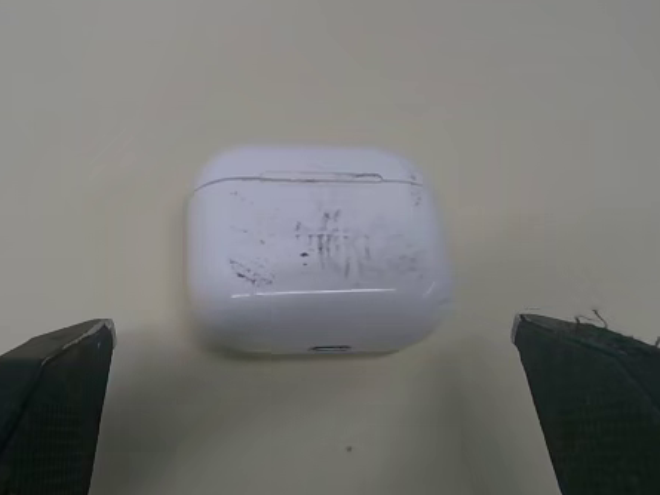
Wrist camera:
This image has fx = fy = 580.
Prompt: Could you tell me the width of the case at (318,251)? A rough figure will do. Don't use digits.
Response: five centimetres

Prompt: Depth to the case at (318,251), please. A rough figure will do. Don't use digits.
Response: ten centimetres

